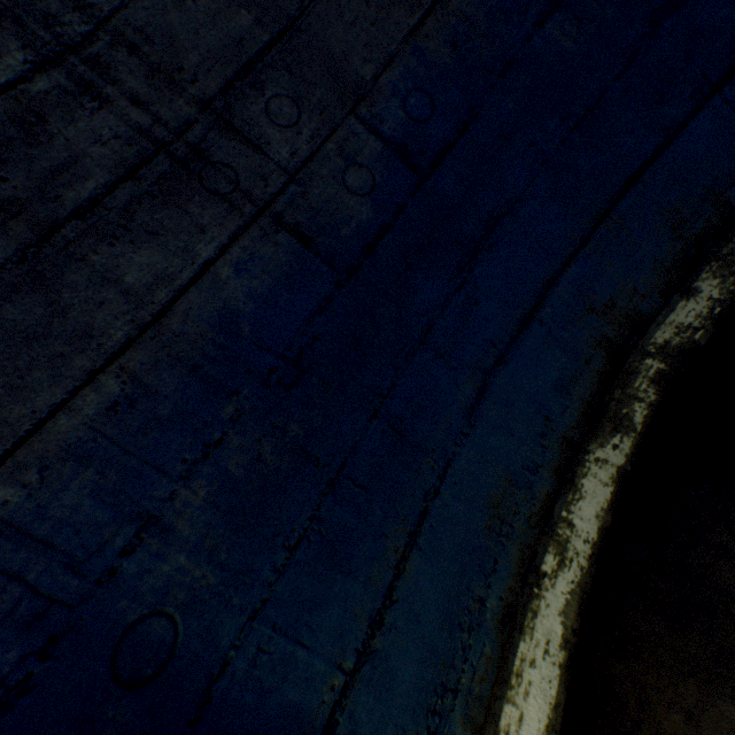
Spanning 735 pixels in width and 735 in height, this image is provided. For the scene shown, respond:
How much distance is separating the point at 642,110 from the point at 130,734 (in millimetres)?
2377

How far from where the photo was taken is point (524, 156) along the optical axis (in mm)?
1385

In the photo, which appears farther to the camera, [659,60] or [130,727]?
[659,60]

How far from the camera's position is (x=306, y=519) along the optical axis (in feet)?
3.36

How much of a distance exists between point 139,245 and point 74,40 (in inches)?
24.9

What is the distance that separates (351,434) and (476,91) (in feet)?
4.29

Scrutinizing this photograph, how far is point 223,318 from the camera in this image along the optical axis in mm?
1081

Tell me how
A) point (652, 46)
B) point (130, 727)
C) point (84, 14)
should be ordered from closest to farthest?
point (130, 727), point (84, 14), point (652, 46)

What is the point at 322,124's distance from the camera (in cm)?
125

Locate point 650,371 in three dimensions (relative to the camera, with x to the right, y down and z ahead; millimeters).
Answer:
(1131, 16, 1468)

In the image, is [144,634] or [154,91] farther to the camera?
[154,91]

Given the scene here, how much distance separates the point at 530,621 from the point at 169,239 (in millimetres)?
1627

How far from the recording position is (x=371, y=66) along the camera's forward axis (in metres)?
1.28

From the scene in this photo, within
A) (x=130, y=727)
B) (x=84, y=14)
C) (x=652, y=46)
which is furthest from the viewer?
(x=652, y=46)

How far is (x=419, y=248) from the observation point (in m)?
1.32

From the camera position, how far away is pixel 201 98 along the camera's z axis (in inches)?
45.8

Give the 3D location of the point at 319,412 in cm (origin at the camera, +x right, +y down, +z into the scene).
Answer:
(-15, 14, 113)

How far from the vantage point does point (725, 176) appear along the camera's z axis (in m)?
1.44

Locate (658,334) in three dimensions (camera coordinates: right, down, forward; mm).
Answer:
(1189, -134, 1501)

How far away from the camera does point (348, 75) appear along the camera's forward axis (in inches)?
50.3

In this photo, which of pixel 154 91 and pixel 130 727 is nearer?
pixel 130 727

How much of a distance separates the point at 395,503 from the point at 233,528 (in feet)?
1.56

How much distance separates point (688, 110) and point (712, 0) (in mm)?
331
